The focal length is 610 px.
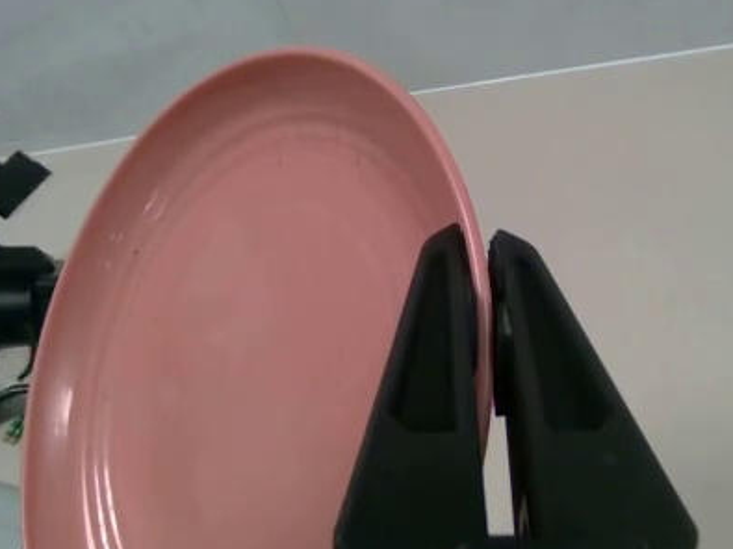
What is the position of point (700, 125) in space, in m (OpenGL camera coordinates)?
(0.308, 0.138, -0.522)

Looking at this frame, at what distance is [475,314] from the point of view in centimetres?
10.1

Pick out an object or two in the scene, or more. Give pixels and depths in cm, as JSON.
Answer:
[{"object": "plate", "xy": [255, 340], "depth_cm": 16.6}]

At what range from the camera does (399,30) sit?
2.459 ft

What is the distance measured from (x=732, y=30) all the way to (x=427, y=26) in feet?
1.130

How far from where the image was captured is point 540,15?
2.168 feet

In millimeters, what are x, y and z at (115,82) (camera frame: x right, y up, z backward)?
(-409, 316, -1028)

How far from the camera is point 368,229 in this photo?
145 millimetres

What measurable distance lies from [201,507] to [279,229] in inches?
3.01

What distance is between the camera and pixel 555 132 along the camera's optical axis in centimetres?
60.4

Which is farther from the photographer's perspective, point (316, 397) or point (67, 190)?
point (67, 190)

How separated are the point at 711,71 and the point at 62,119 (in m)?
1.086

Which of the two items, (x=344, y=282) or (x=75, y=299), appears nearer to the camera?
(x=344, y=282)

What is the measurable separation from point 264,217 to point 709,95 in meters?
0.551

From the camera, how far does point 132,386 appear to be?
0.186 meters

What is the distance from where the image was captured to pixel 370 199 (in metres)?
0.145

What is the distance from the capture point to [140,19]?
903 millimetres

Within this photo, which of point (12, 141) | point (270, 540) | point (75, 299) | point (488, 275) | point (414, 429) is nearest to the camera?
point (414, 429)
